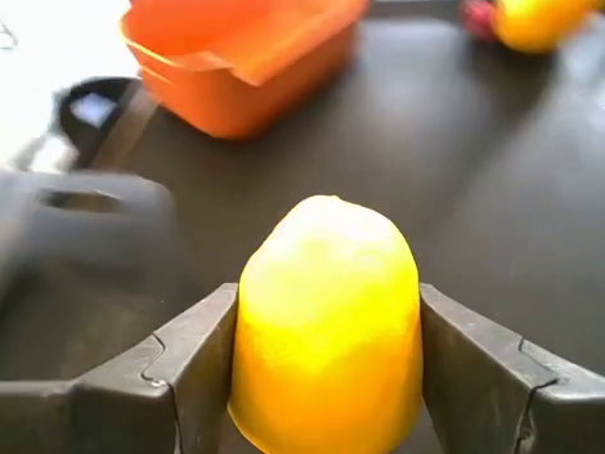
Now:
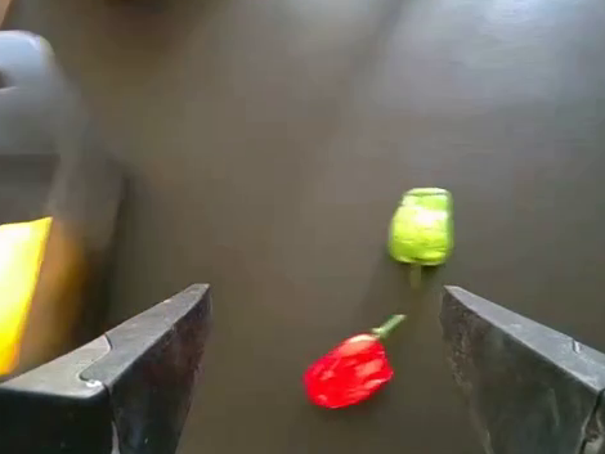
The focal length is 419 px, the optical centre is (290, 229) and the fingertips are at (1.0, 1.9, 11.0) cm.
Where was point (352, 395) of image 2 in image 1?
out of view
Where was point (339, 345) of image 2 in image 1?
out of view
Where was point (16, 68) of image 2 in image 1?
[133, 203]
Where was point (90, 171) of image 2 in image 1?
[167, 288]
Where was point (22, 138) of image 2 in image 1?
[119, 253]
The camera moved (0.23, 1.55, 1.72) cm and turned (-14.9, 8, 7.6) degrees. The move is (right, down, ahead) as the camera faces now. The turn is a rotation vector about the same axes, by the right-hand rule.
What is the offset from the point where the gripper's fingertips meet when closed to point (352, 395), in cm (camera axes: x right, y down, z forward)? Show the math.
Same point in image 1: out of view, so can't triangulate
Depth ≈ 17.6 cm
Right of the camera = (x - centre x) * depth / focal length = (352 - 290) * 17.6 / 419 = 2.6 cm
Down from the camera = (y - centre y) * depth / focal length = (395 - 229) * 17.6 / 419 = 7.0 cm
From the fingertips = (right, down, depth) - fingertips = (2.6, 7.0, 17.6) - (1.0, 1.9, 11.0) = (1.6, 5.1, 6.6) cm
Is that point where the fingertips would close? no
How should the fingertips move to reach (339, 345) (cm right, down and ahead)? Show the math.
Same point in image 1: out of view, so can't triangulate
Depth ≈ 19.0 cm
Right of the camera = (x - centre x) * depth / focal length = (339 - 290) * 19.0 / 419 = 2.2 cm
Down from the camera = (y - centre y) * depth / focal length = (345 - 229) * 19.0 / 419 = 5.3 cm
From the fingertips = (right, down, depth) - fingertips = (2.2, 5.3, 19.0) - (1.0, 1.9, 11.0) = (1.2, 3.4, 8.0) cm
Is that point where the fingertips would close? no
